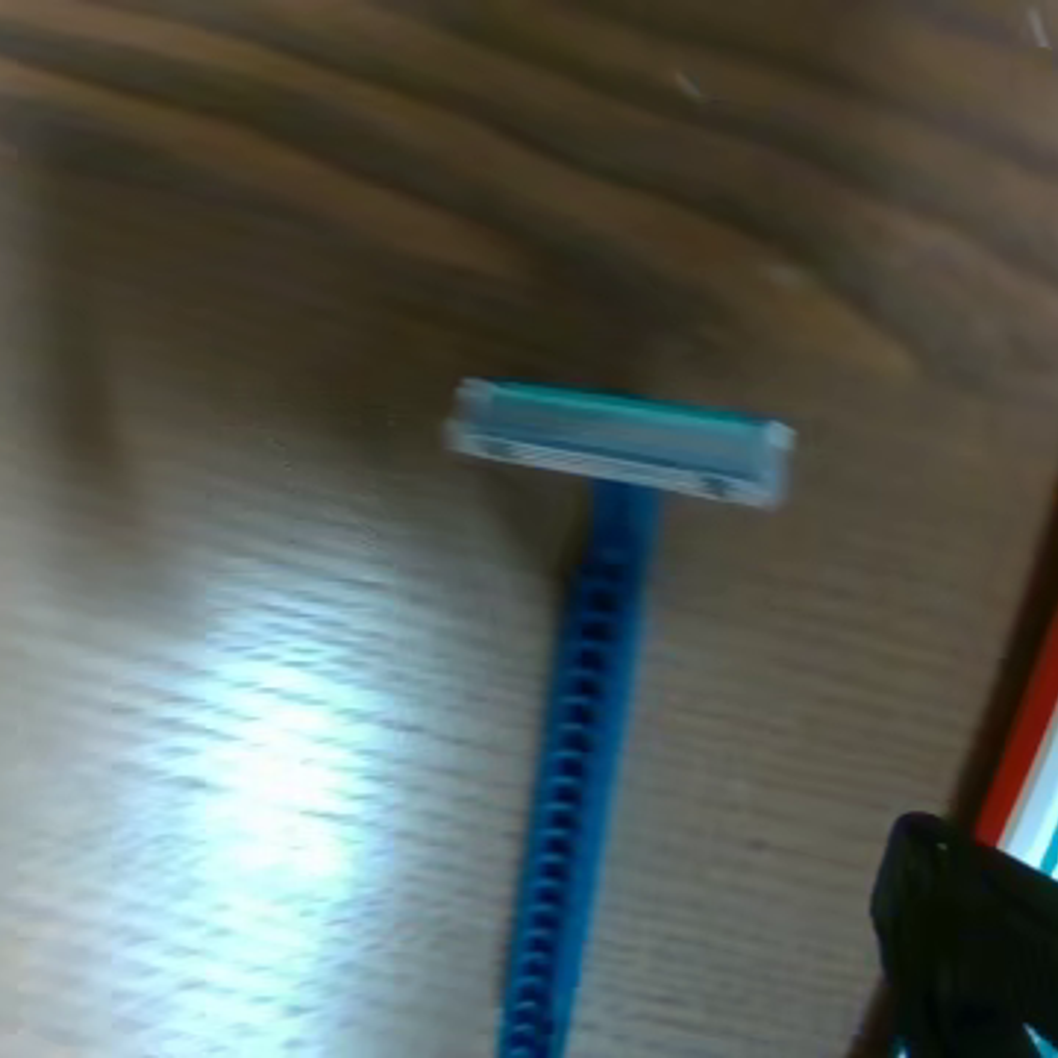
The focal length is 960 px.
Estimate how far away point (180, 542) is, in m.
0.15
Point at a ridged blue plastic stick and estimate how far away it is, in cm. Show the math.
Position in the image: (592, 671)
Edge pixels: (543, 767), (613, 778)
Size in the image = √((613 - 543)² + (778 - 767)²) = 71 px
Physical size ≈ 1.2 cm
Depth = focal length · physical size / size in the image = 960 · 1.2 / 71 = 16.2 cm
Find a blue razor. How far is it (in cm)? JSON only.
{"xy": [645, 445], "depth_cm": 12.5}
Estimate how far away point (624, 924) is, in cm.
16.2
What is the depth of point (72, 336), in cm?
14.1
